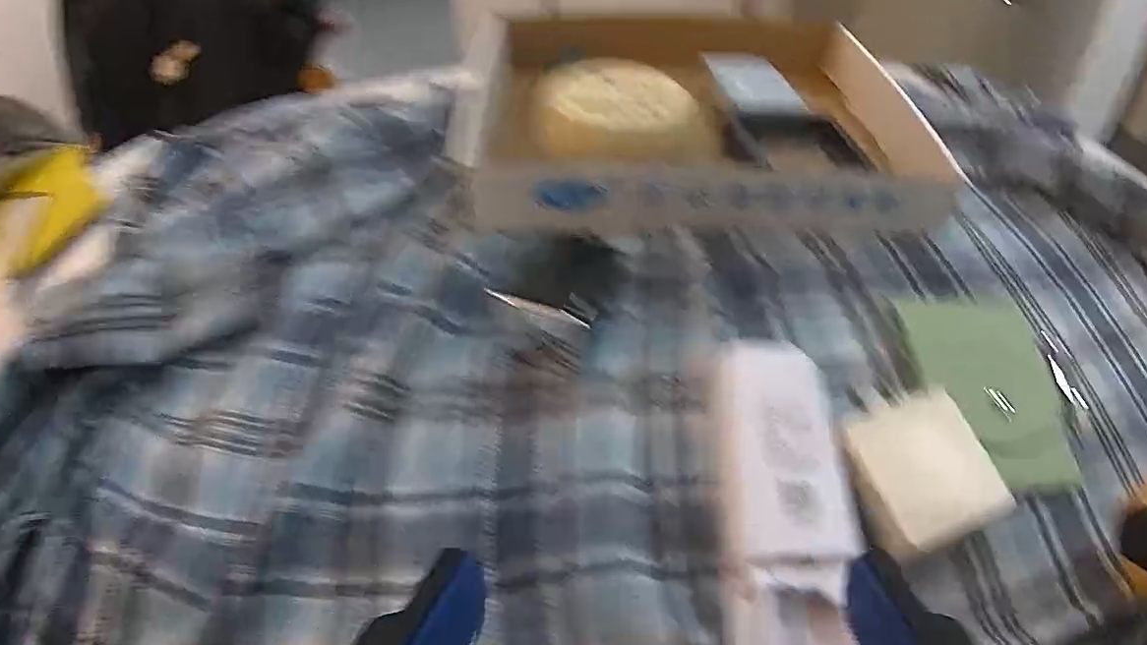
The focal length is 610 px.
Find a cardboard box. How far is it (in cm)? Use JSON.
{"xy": [715, 200], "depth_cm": 25.5}
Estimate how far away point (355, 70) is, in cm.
197.3
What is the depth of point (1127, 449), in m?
0.216
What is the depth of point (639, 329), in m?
0.232
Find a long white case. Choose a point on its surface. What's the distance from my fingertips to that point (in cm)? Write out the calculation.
Where the fingertips would meet: pixel (663, 554), depth ≈ 13.1 cm
Long white case: pixel (798, 558), depth ≈ 15.9 cm
Ahead = object depth - fingertip depth = 15.9 - 13.1 = 2.8 cm
Right of the fingertips ≈ 3.7 cm
Down from the fingertips ≈ 1.0 cm
Total distance = √(ahead² + right² + down²) = √(2.8² + 3.7² + 1.0²) = 4.7 cm
